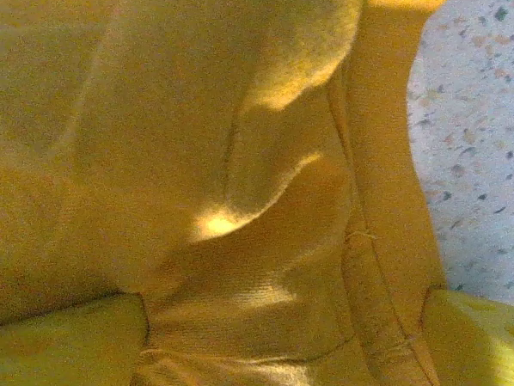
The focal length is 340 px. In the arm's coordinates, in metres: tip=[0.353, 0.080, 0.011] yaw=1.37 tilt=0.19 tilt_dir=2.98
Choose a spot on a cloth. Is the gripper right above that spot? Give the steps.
Cloth: at (204, 154)
Spot straight below the gripper: (281, 308)
Error right in the picture ~ -0.017 m
Error up in the picture ~ 0.044 m
Picture right, in the arm's axes = (cos(yaw), sin(yaw)) = (cos(1.37), sin(1.37)) = (0.199, 0.980)
Picture up, in the arm's axes = (-sin(yaw), cos(yaw)) = (-0.980, 0.199)
Move = error right * picture right + error up * picture up = -0.017 * (0.199, 0.980) + 0.044 * (-0.980, 0.199) = (-0.047, -0.008) m
Goal = tip + move = (0.353, 0.080) + (-0.047, -0.008) = (0.306, 0.072) m
Distance to move = sqrt((-0.047)**2 + (-0.008)**2) = 0.048 m
Lined up (within 0.02 m)? 0.048 >= 0.02, so no
